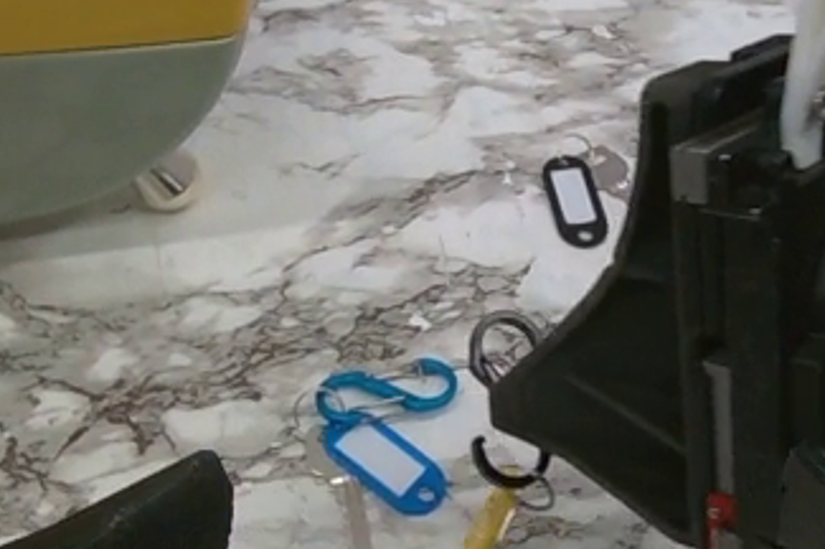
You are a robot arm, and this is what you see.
Question: Is rightward gripper motion going to take it away from the blue tag at [361, 448]? Write 1 for yes and 0 for no.
Answer: 1

Question: so is the blue clip at [430, 367] within 11 centimetres of the fingertips in a straight line or what? Write 1 for yes and 0 for no.
Answer: 0

Question: Would the fingertips undershoot the level of the blue tag at [361, 448] were the gripper moved 5.2 centimetres forward along its axis? Write 1 for yes and 0 for no.
Answer: 1

